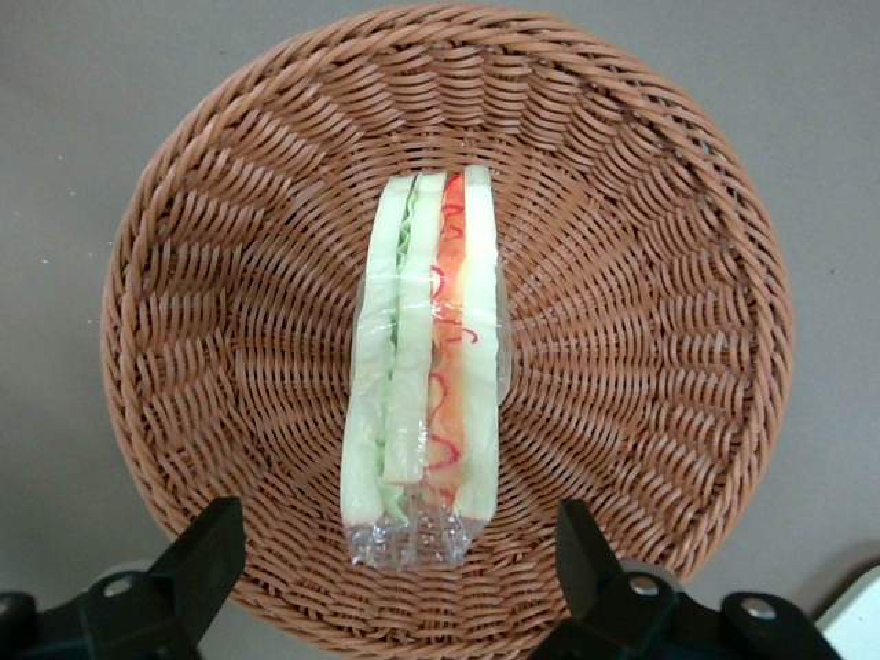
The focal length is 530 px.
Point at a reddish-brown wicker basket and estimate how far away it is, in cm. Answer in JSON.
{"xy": [193, 289], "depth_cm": 24.6}
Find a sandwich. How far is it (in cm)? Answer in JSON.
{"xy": [425, 356], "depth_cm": 17.8}
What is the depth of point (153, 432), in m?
0.240
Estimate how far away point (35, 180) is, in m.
0.264
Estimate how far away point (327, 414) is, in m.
0.274
